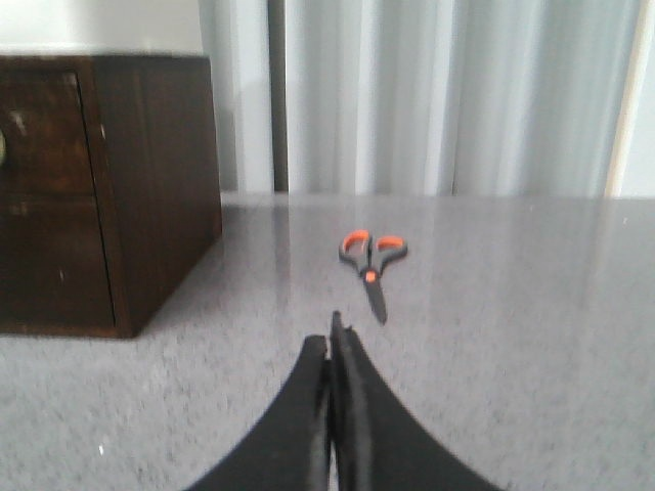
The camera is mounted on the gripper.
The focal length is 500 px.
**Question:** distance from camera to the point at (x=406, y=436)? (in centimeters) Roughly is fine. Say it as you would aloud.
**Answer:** Seven centimetres.

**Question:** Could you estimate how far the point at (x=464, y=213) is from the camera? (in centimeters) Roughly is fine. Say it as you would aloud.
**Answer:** Seventy-three centimetres.

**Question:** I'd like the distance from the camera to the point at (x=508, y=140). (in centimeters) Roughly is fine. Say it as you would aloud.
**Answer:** Seventy-eight centimetres.

